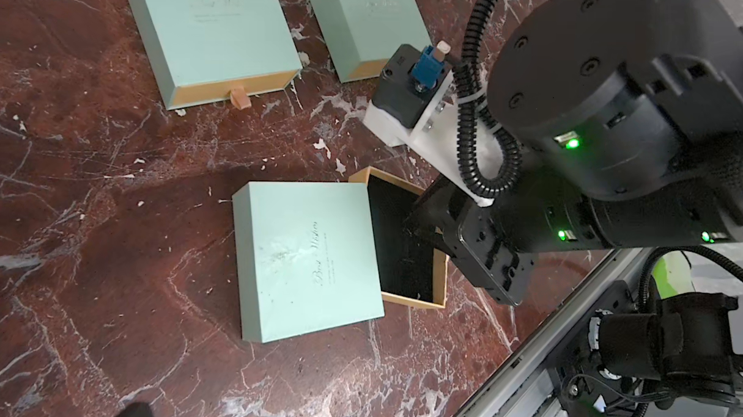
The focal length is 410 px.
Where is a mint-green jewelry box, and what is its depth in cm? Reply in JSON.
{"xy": [306, 257], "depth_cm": 26.9}
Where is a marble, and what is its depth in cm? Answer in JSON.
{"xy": [4, 242], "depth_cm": 21.5}
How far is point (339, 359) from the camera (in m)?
0.30
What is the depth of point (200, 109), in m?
0.29
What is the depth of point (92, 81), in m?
0.26
